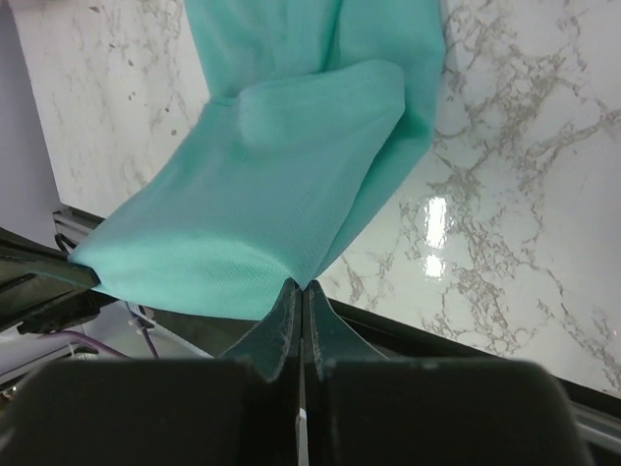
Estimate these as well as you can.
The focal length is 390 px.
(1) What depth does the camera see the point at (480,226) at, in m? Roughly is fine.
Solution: 0.24m
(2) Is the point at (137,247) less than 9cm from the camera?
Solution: No
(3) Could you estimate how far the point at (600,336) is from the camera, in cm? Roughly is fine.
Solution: 22cm
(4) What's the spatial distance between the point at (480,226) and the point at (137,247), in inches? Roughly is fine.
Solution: 8in
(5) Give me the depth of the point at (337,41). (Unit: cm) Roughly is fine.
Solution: 26cm
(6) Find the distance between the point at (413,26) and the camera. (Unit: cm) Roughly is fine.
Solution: 23cm
